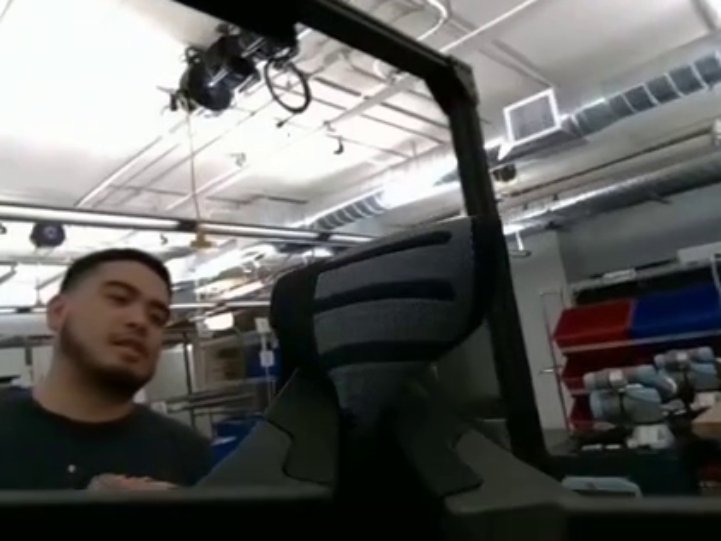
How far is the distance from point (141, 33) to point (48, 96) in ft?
2.454

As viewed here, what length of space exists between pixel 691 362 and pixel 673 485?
1394 mm

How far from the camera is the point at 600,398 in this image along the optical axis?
2.779 m

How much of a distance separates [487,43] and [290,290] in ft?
12.504

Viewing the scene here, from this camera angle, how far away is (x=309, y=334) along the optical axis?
0.315 feet

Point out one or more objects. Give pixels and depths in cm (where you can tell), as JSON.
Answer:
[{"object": "black garment", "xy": [393, 312], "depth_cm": 9.2}, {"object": "person", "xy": [88, 416]}]

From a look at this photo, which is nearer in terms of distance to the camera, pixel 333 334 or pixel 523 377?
pixel 333 334

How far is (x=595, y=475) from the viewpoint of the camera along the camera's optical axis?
256.5 cm

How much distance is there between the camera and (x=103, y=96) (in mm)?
3200

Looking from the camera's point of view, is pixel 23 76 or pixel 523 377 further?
pixel 23 76

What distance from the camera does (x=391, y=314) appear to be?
0.303 ft

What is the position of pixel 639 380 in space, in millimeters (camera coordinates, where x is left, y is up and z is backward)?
(-1290, -519, -2727)

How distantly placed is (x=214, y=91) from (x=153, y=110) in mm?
608

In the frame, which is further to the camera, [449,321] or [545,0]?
[545,0]

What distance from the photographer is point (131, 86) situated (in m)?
3.185

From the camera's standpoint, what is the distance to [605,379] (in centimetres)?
276.7

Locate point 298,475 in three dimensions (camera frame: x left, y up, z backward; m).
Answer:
(0.007, -0.022, -0.060)

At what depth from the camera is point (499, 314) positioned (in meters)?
0.787
